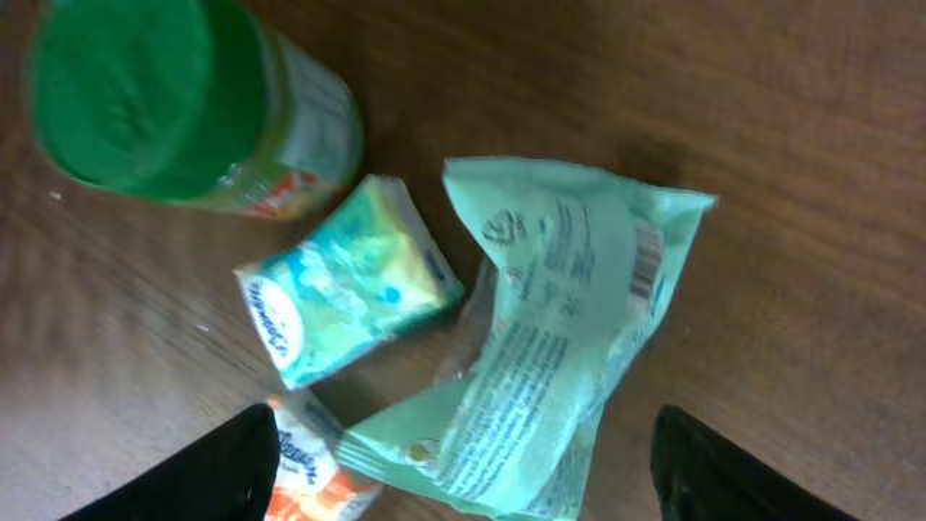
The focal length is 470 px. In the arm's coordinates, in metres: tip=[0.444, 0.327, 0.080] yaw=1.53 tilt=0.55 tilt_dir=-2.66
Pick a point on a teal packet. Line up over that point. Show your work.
Teal packet: at (345, 290)
Where the gripper would land: (492, 396)
Error right in the picture ≈ -0.057 m
Error up in the picture ≈ 0.027 m
Picture right, in the arm's axes = (cos(yaw), sin(yaw)) = (cos(1.53), sin(1.53)) = (0.041, 0.999)
Picture up, in the arm's axes = (-sin(yaw), cos(yaw)) = (-0.999, 0.041)
Move = error right · picture right + error up · picture up = -0.057 · (0.041, 0.999) + 0.027 · (-0.999, 0.041) = (-0.029, -0.056) m
New position = tip + move = (0.444, 0.327) + (-0.029, -0.056) = (0.415, 0.271) m
Length of the move = √((-0.029)² + (-0.056)²) = 0.063 m
Already lined up (within 0.02 m)? 0.063 ≥ 0.02, so no
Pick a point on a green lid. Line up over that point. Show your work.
Green lid: at (149, 84)
Where the gripper would land: (492, 396)
Error right in the picture ≈ -0.085 m
Error up in the picture ≈ 0.082 m
Picture right, in the arm's axes = (cos(yaw), sin(yaw)) = (cos(1.53), sin(1.53)) = (0.041, 0.999)
Picture up, in the arm's axes = (-sin(yaw), cos(yaw)) = (-0.999, 0.041)
Move = error right · picture right + error up · picture up = -0.085 · (0.041, 0.999) + 0.082 · (-0.999, 0.041) = (-0.085, -0.082) m
New position = tip + move = (0.444, 0.327) + (-0.085, -0.082) = (0.359, 0.245) m
Length of the move = √((-0.085)² + (-0.082)²) = 0.118 m
Already lined up (within 0.02 m)? 0.118 ≥ 0.02, so no
